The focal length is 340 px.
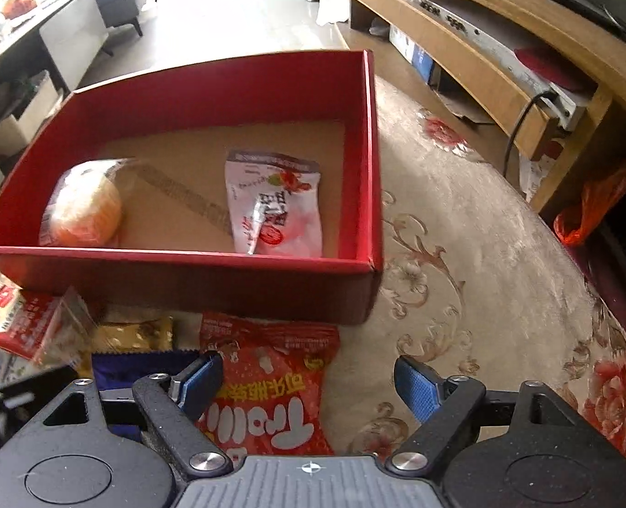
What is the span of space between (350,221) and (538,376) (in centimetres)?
15.4

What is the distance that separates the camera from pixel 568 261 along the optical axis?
0.198 meters

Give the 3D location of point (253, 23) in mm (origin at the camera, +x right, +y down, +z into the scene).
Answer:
(-233, -938, 1140)

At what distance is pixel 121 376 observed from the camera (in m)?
0.126

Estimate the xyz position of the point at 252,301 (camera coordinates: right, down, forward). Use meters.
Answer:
(-0.029, 0.023, 0.164)

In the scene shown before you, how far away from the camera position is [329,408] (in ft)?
0.543

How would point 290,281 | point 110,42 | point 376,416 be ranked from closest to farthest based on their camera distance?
point 290,281, point 376,416, point 110,42

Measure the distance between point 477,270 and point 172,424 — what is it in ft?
0.633

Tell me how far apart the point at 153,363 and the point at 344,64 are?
22.9cm

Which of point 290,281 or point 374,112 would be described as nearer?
point 290,281

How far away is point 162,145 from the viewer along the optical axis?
275mm

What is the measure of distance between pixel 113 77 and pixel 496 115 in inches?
50.44

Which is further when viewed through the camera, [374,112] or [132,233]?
[132,233]

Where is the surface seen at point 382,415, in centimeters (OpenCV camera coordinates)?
(3.6, 8.4, 16.2)

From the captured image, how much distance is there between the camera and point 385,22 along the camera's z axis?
674 millimetres

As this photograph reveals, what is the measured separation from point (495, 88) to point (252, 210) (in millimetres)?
279

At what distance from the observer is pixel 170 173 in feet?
0.838

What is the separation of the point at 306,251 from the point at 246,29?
50.19 inches

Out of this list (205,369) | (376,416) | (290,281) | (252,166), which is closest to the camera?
(205,369)

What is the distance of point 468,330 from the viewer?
18.1 cm

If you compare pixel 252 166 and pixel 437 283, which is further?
pixel 252 166

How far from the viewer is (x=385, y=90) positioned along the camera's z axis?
0.299m

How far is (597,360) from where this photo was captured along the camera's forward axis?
161mm
